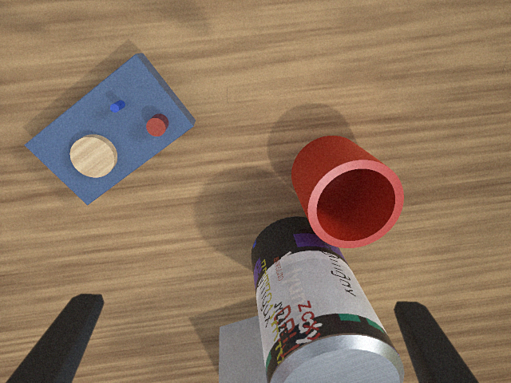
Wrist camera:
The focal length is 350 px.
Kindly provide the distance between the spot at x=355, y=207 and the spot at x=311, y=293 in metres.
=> 0.08
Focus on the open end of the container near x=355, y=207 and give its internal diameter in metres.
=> 0.05
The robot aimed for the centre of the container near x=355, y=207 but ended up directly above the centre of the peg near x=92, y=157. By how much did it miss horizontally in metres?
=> 0.15
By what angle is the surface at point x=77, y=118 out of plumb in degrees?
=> 90
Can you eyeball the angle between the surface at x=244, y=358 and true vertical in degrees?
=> 0
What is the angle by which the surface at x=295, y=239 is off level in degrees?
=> 90
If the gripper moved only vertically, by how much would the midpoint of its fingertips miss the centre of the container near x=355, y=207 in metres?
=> 0.07
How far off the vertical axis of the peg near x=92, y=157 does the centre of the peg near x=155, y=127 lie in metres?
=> 0.04
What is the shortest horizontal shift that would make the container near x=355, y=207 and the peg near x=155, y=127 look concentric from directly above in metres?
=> 0.12
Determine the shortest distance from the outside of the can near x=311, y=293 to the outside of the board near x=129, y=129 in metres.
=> 0.09
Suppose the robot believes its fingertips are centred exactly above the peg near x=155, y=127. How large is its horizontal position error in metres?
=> 0.05
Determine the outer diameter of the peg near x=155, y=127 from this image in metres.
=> 0.01
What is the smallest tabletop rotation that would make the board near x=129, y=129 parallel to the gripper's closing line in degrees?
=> 37
